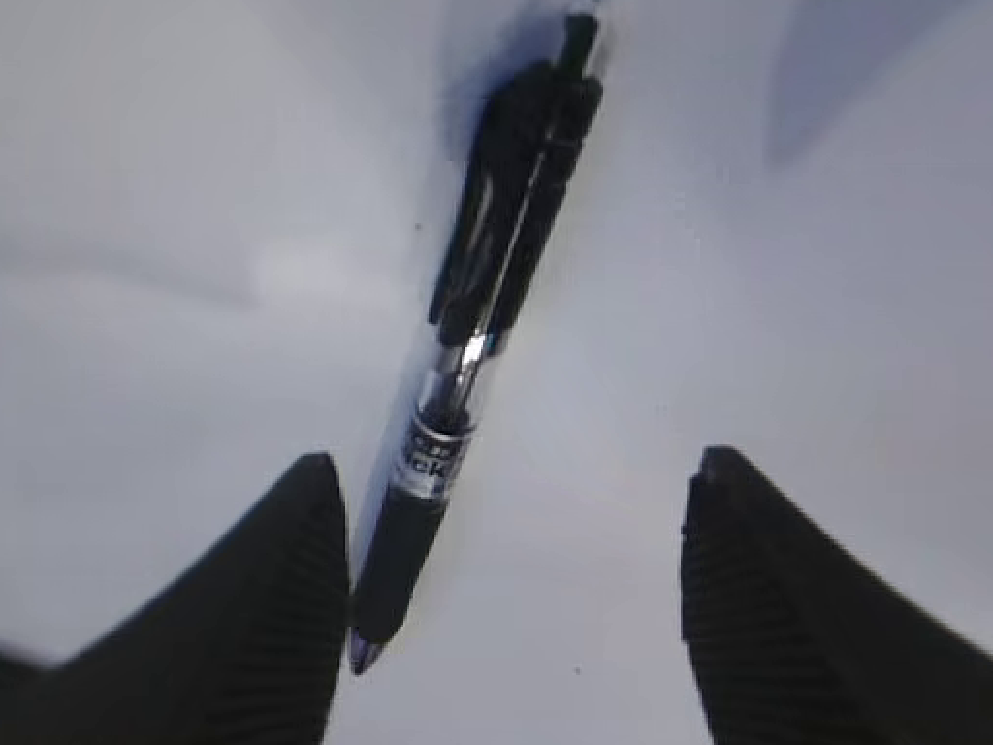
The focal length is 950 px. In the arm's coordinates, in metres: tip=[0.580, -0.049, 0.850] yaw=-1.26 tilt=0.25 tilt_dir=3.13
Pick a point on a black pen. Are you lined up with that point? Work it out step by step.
Black pen: at (493, 266)
Going straight down, the gripper lands at: (524, 284)
Gap right in the image ≈ -0.005 m
Gap up in the image ≈ 0.003 m
Image right, in the arm's axes = (cos(yaw), sin(yaw)) = (cos(-1.26), sin(-1.26)) = (0.306, -0.952)
Image up, in the arm's axes = (-sin(yaw), cos(yaw)) = (0.952, 0.306)
Move = gap right × image right + gap up × image up = -0.005 × (0.306, -0.952) + 0.003 × (0.952, 0.306) = (0.001, 0.006) m
Target = tip + move = (0.580, -0.049) + (0.001, 0.006) = (0.581, -0.043) m
Length of the move = √(0.001² + 0.006²) = 0.006 m
Lined up (within 0.02 m)? 0.006 < 0.02, so yes
